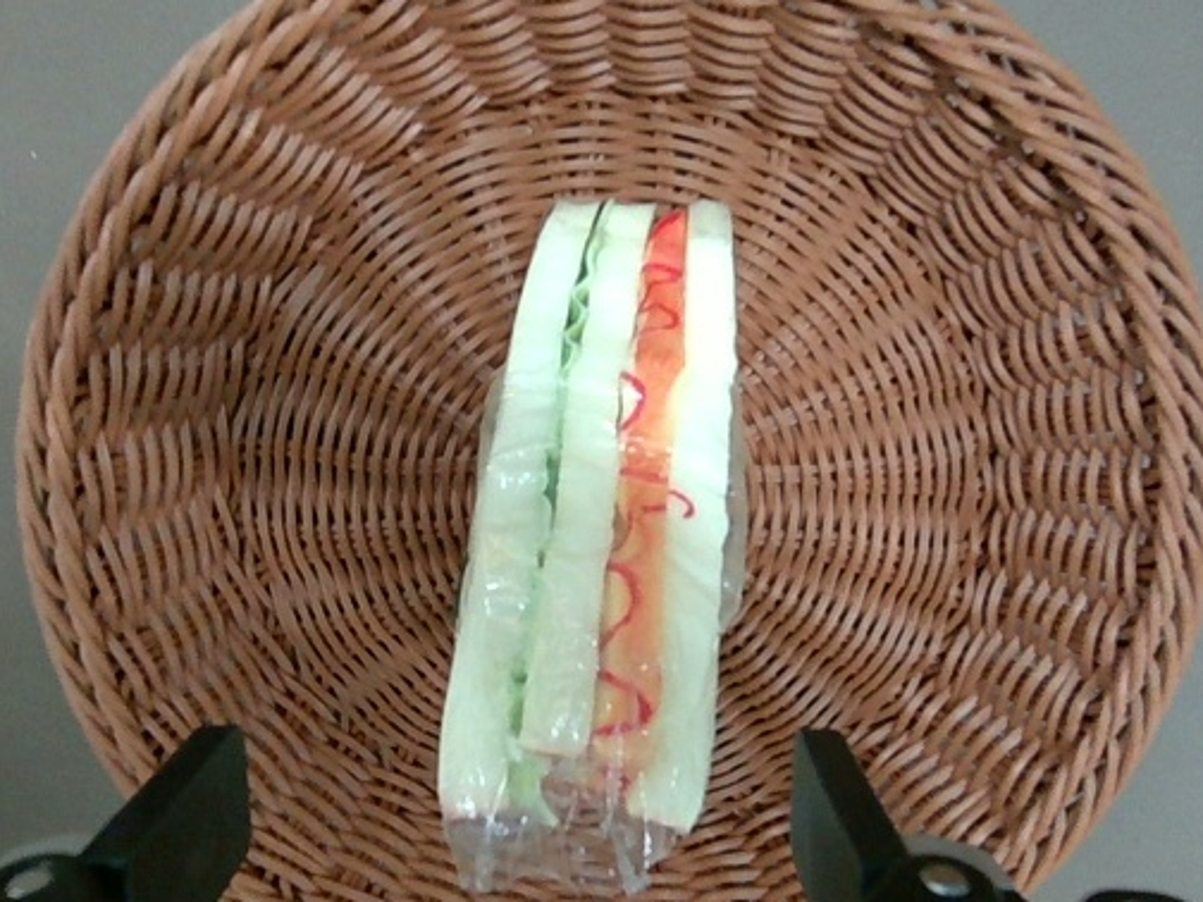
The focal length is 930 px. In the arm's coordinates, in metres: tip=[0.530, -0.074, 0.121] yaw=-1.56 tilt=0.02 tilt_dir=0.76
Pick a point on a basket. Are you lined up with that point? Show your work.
Basket: at (232, 459)
Where the gripper would land: (527, 743)
Offset right in the image ≈ -0.094 m
Offset up in the image ≈ 0.033 m
Image right, in the arm's axes = (cos(yaw), sin(yaw)) = (cos(-1.56), sin(-1.56)) = (0.011, -1.000)
Image up, in the arm's axes = (-sin(yaw), cos(yaw)) = (1.000, 0.011)
Move = offset right × image right + offset up × image up = -0.094 × (0.011, -1.000) + 0.033 × (1.000, 0.011) = (0.032, 0.094) m
Goal = tip + move = (0.530, -0.074) + (0.032, 0.094) = (0.562, 0.020) m
Distance to move = √(0.032² + 0.094²) = 0.099 m
Lined up (within 0.02 m)? 0.099 ≥ 0.02, so no
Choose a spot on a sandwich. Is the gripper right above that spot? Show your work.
Sandwich: at (605, 507)
Where the gripper would land: (527, 743)
Offset right in the image ≈ 0.014 m
Offset up in the image ≈ 0.037 m
Image right, in the arm's axes = (cos(yaw), sin(yaw)) = (cos(-1.56), sin(-1.56)) = (0.011, -1.000)
Image up, in the arm's axes = (-sin(yaw), cos(yaw)) = (1.000, 0.011)
Move = offset right × image right + offset up × image up = 0.014 × (0.011, -1.000) + 0.037 × (1.000, 0.011) = (0.037, -0.014) m
Goal = tip + move = (0.530, -0.074) + (0.037, -0.014) = (0.567, -0.088) m
Distance to move = √(0.037² + (-0.014)²) = 0.040 m
Lined up (within 0.02 m)? 0.040 ≥ 0.02, so no
